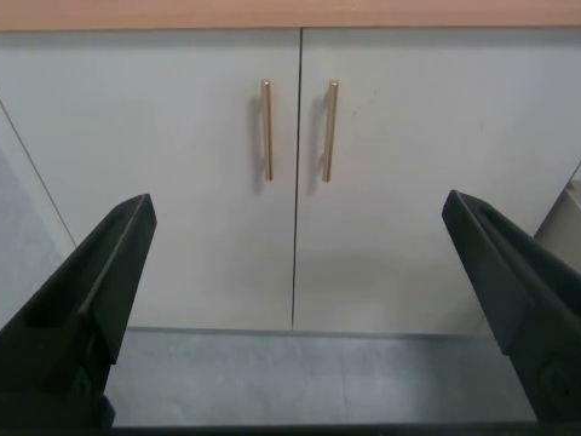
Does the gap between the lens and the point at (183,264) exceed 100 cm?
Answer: nope
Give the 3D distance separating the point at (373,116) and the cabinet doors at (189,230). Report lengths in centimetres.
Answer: approx. 34.7 cm
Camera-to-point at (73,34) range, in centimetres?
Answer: approx. 43.7 cm
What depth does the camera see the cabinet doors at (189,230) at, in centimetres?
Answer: approx. 66.0 cm
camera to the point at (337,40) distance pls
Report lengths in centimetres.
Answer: approx. 44.2 cm
